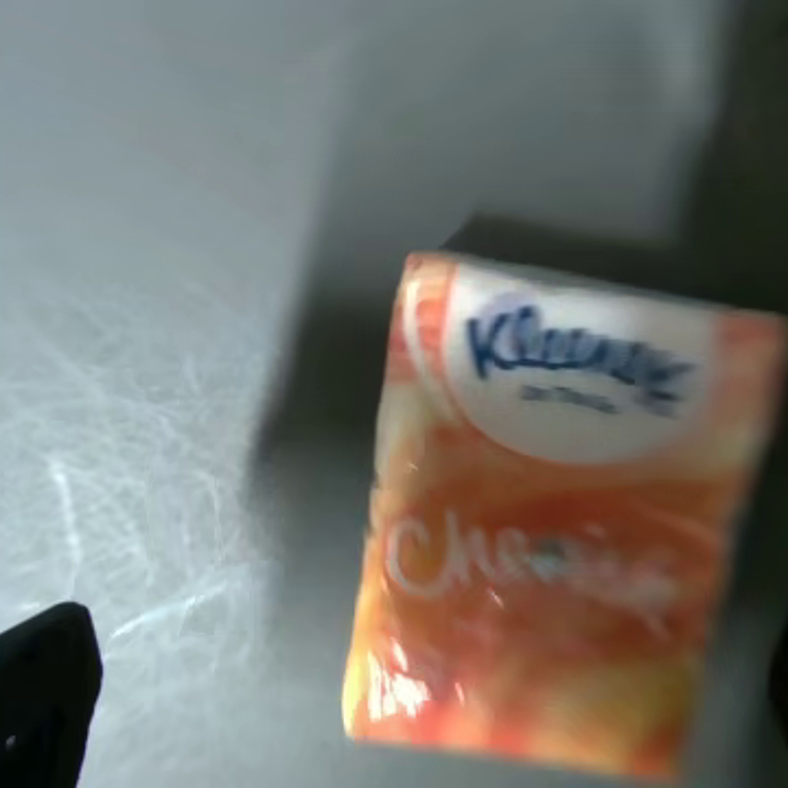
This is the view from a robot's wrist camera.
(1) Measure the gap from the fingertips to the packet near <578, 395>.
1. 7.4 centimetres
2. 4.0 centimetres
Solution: 2
